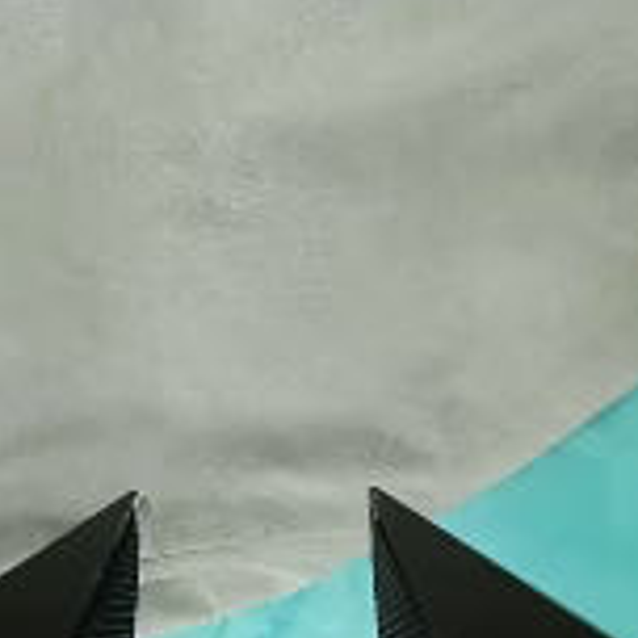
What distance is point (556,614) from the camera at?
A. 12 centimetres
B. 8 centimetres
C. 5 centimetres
A
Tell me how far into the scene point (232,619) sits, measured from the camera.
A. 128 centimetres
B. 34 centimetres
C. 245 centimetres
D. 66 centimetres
B
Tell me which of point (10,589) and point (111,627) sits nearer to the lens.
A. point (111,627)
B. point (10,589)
B
